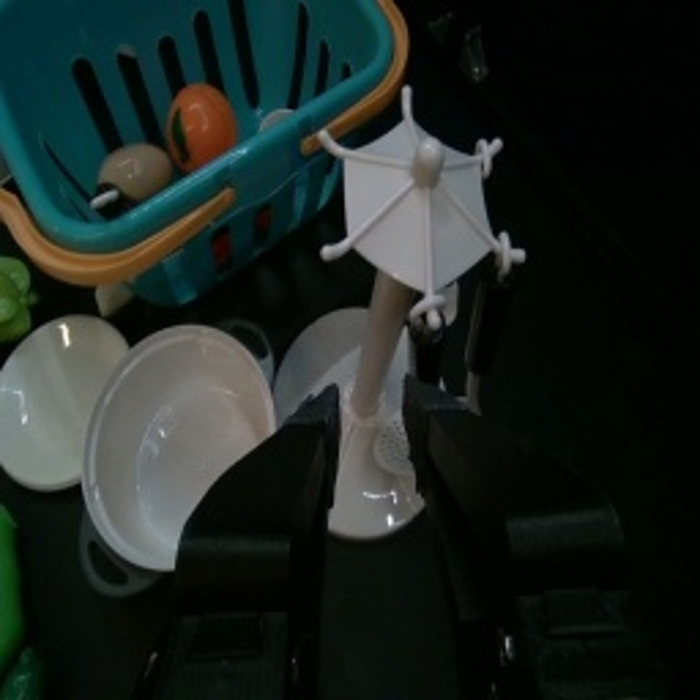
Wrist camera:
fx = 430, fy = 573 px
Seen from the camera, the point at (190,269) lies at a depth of 296 millimetres.
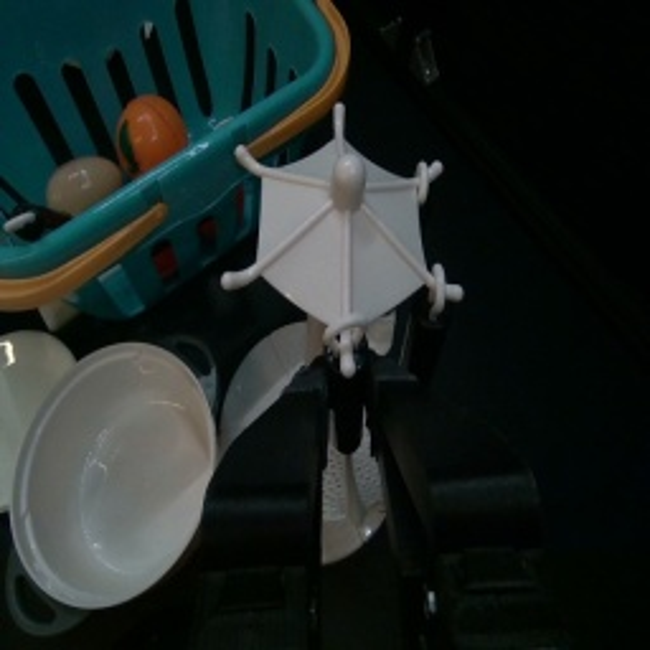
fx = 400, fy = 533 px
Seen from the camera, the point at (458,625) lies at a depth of 65 millimetres.
